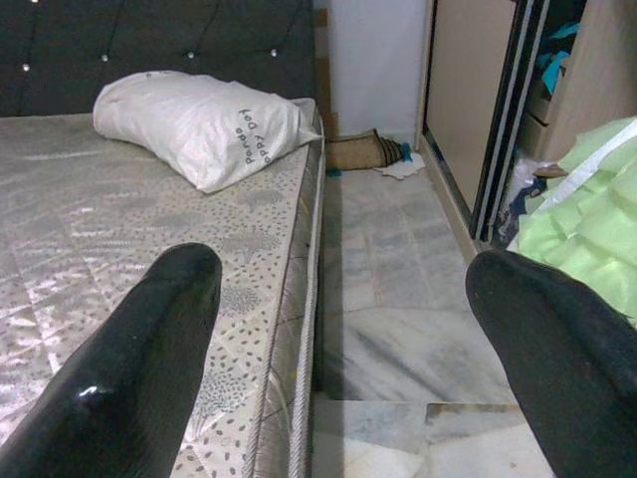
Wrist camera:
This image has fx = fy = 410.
In the real scene, the spot at pixel (295, 371) and the spot at pixel (373, 351) are separated by 18.8 inches, point to point.
In the real scene, the spot at pixel (141, 237) and the spot at pixel (604, 227) are separated by 31.7 inches, point to point.
In the real scene, the spot at pixel (352, 418) and the spot at pixel (408, 234) are separated by 26.2 inches, point to point.
The distance from the camera to the spot at pixel (141, 237) is 30.5 inches.
Between the spot at pixel (408, 234) and the spot at pixel (604, 227), the lens is nearest to the spot at pixel (604, 227).
